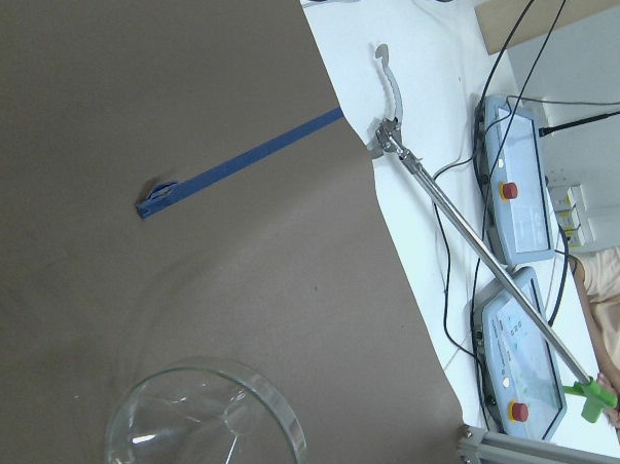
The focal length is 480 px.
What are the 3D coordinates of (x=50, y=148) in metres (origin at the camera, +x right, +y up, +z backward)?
(-0.147, 0.047, -0.270)

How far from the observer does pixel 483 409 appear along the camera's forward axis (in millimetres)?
764

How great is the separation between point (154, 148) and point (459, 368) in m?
0.591

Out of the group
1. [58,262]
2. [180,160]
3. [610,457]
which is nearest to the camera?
[58,262]

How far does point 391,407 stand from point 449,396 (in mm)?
100

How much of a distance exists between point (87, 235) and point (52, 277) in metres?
0.030

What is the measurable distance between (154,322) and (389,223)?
0.413 metres

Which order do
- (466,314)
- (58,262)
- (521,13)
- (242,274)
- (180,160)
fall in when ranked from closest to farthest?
(58,262)
(180,160)
(242,274)
(466,314)
(521,13)

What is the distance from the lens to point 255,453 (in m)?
0.338

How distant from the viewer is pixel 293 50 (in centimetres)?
40.9

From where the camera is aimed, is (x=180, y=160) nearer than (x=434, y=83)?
Yes

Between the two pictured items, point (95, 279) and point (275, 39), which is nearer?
point (95, 279)

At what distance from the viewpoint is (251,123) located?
0.370 m

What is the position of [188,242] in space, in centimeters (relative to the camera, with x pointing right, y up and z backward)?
(-8.2, -0.7, -32.2)

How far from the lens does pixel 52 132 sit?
10.67 inches

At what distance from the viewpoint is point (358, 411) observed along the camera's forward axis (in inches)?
16.31

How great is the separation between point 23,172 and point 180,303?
4.69 inches

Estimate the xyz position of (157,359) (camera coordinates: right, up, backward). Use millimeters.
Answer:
(-95, -80, -298)

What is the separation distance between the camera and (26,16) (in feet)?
0.880

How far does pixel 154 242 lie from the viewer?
30.5 cm

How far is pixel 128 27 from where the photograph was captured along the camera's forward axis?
0.309 metres

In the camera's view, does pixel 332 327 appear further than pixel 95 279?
Yes

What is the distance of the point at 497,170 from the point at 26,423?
0.768m
